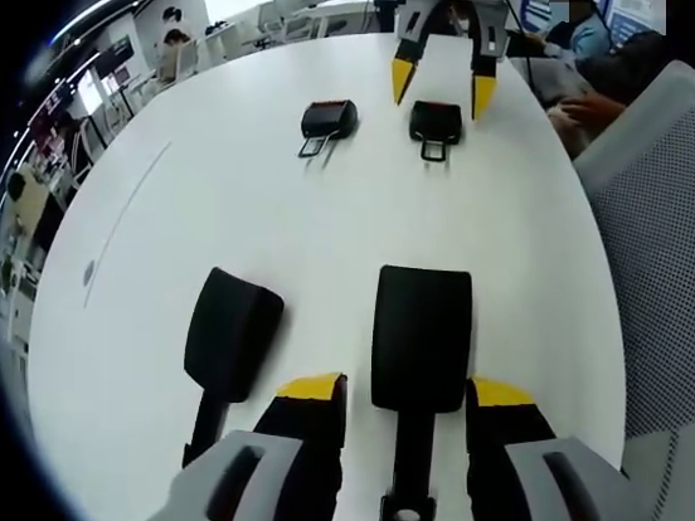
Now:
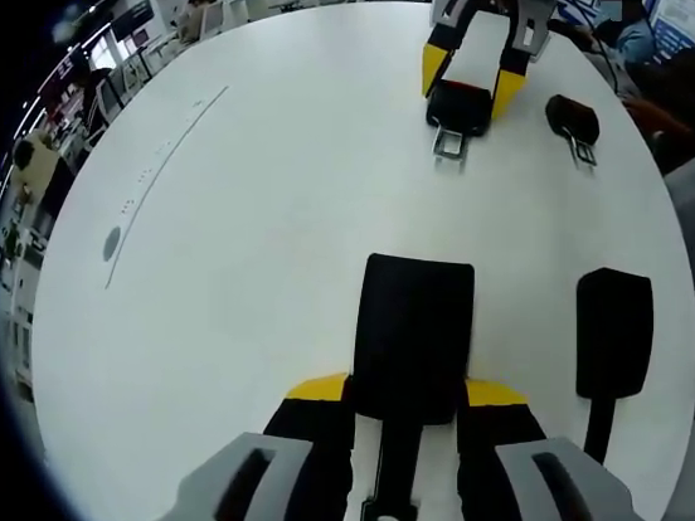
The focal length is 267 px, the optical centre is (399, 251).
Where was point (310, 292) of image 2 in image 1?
[189, 299]
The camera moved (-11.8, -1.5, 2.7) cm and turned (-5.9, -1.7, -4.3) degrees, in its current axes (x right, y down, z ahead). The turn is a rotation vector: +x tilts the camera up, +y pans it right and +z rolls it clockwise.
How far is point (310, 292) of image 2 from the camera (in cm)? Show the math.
Same point in image 1: (189, 299)
Lens distortion: too large to triangulate
Depth ≈ 14.8 cm
